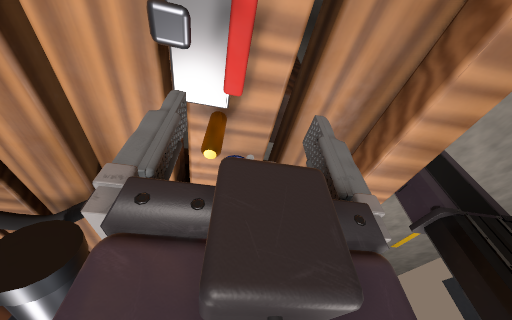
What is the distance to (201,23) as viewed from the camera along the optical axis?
0.164 meters

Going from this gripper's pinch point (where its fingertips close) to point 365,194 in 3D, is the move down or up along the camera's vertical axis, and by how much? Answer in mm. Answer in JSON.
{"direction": "down", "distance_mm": 49}

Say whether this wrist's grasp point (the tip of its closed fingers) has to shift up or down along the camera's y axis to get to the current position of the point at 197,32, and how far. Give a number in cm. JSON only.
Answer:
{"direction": "up", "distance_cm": 7.6}

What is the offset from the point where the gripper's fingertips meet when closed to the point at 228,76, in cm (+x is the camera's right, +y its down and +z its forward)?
(-2.2, -4.8, 3.5)

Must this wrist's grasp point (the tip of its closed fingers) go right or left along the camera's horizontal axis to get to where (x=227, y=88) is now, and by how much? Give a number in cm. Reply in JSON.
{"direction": "left", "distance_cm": 2.4}

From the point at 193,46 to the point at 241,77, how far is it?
4.9 cm

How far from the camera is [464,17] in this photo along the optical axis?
205 mm

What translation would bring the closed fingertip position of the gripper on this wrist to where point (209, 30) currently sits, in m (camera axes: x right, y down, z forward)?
(-0.035, -0.077, 0.012)

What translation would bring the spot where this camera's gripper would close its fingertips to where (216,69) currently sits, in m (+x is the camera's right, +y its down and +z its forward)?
(-0.033, -0.054, 0.035)

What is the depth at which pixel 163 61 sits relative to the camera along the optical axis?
0.267m

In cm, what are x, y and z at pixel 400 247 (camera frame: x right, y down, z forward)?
(207.2, 125.5, 286.4)

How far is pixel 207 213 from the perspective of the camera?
66mm

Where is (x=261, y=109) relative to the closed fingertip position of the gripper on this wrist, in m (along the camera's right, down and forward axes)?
(0.013, -0.044, 0.145)

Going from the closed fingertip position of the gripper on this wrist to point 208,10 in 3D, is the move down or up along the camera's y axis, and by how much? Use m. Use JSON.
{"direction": "up", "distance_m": 0.087}

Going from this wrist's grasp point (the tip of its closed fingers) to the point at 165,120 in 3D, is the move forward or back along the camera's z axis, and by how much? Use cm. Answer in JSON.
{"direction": "back", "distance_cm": 4.3}

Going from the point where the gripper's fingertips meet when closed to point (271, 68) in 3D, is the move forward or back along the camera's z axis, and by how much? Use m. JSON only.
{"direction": "forward", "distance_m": 0.103}

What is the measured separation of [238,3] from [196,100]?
9.6cm

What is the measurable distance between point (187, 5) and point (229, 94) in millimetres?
77

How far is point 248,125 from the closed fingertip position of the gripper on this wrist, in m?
0.167

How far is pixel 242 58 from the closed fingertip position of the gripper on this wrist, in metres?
0.065
